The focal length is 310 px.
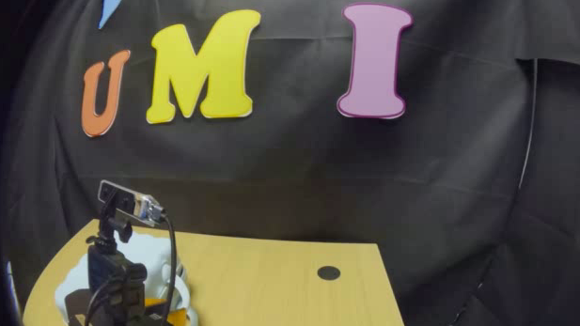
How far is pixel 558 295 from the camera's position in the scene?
19.74 inches

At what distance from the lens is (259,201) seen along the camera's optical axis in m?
0.836

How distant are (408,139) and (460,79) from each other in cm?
23.9

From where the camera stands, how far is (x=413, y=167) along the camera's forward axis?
30.27 inches

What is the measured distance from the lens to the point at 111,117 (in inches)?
31.96

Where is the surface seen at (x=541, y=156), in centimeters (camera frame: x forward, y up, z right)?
(65.7, 6.6, 68.5)

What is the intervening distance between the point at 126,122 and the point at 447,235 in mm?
1030

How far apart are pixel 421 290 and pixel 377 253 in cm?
26.9

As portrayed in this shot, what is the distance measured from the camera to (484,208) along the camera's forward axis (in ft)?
2.546

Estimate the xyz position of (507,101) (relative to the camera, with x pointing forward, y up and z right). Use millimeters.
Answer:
(711, 237, 589)

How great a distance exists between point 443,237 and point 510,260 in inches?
9.63

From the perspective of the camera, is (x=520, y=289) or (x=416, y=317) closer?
(x=520, y=289)

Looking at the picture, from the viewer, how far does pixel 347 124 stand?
75.8 cm

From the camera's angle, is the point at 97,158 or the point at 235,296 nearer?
the point at 235,296

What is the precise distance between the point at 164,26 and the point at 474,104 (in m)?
0.888

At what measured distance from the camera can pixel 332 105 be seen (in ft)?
2.453

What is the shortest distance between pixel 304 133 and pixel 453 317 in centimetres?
90.8

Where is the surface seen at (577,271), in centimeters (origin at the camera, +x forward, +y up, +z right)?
(46.4, -26.0, 69.9)

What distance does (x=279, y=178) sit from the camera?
0.810 metres

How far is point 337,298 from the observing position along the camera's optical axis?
60.8cm
